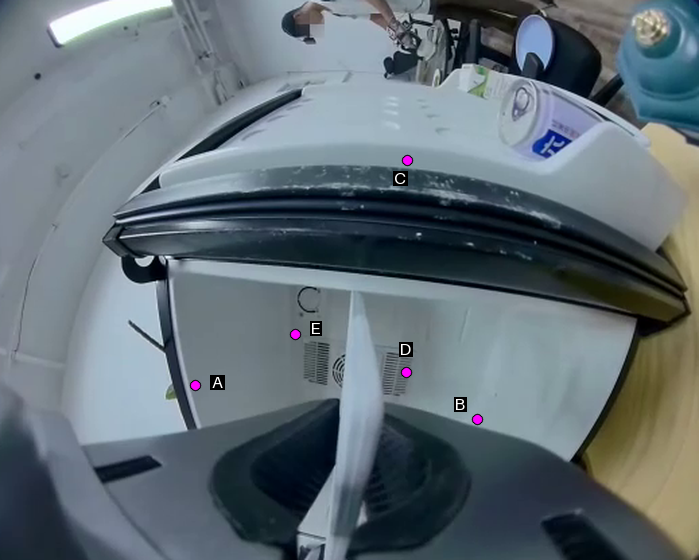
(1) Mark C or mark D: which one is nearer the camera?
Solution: mark C
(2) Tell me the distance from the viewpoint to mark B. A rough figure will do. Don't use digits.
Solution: twenty-nine centimetres
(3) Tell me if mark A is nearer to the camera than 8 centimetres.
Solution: nope
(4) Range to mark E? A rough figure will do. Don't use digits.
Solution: thirty-six centimetres
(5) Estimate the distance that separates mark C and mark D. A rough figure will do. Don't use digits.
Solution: thirty-four centimetres
